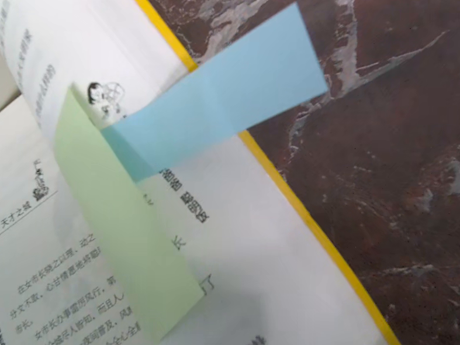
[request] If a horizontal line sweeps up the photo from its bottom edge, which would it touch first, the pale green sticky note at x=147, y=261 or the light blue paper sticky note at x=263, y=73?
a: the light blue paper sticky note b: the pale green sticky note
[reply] b
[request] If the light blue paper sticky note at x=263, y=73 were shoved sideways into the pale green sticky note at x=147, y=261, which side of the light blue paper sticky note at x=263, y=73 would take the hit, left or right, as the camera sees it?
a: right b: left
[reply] b
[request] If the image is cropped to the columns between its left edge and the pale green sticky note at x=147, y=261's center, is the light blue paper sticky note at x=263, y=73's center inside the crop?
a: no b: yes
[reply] a
